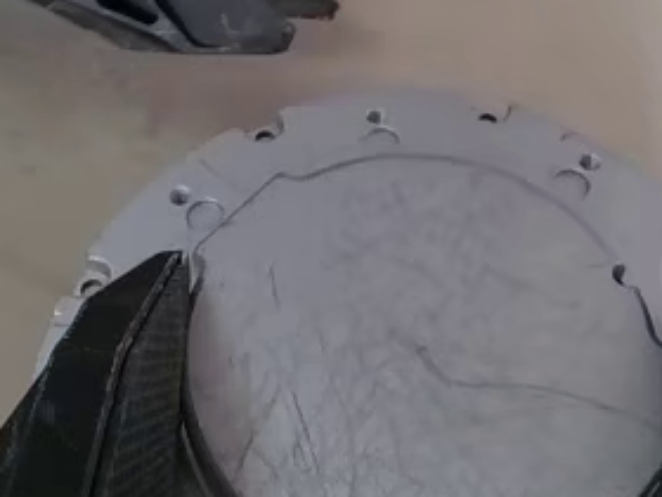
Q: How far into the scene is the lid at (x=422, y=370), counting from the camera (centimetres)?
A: 9.9 cm
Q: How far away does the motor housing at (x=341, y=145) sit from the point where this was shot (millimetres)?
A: 120 mm
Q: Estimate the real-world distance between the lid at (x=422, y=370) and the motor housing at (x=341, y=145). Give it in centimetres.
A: 3.4 cm
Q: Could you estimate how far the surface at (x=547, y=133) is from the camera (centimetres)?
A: 12.1 cm
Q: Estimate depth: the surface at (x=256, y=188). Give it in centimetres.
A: 11.6 cm
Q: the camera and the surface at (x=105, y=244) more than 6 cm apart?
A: yes
